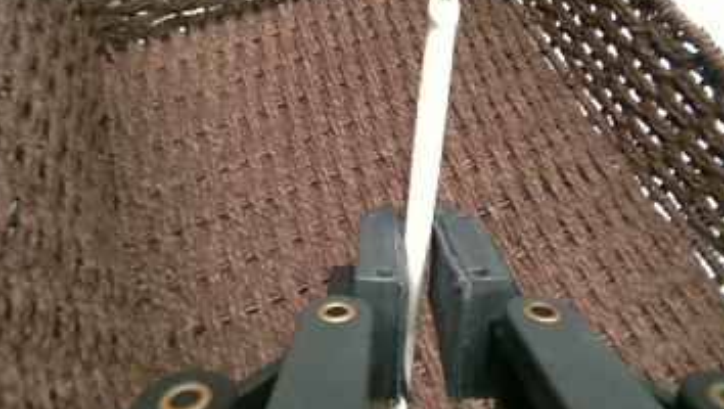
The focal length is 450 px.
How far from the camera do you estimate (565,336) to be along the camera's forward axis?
2.51 inches

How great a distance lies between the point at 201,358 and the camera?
187mm

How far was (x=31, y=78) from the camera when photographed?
0.537 ft

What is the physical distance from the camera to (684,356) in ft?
0.616

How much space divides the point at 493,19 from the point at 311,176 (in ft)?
0.499

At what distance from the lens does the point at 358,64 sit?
0.257 metres

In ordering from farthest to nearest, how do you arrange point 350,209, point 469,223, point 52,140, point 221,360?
point 350,209, point 221,360, point 52,140, point 469,223

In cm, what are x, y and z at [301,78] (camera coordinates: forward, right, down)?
(25.3, -3.4, -7.1)

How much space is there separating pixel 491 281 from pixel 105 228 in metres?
0.172

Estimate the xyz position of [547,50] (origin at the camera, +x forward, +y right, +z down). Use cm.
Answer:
(26.0, 10.8, -9.0)

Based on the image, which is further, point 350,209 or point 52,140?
point 350,209

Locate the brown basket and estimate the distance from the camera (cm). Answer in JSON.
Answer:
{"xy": [189, 156], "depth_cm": 23.1}

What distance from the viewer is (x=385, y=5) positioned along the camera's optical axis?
0.916 feet

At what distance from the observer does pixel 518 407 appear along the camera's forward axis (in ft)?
0.224

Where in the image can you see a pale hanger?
(430, 125)

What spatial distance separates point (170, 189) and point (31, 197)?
8.6 cm

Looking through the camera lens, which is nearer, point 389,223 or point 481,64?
point 389,223

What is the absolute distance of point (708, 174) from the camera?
0.193 meters

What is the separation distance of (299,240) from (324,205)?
2.1 centimetres
